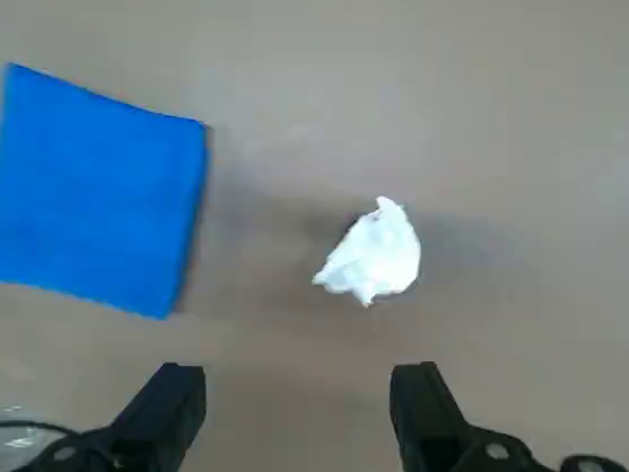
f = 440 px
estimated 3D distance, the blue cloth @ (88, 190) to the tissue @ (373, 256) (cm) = 25.7
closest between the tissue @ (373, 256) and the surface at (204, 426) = tissue @ (373, 256)
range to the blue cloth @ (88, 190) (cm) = 38.5
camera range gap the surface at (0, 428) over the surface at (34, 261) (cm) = 6.2
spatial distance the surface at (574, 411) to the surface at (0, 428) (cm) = 59.8
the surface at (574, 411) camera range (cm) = 45.0
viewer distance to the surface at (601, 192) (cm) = 41.3
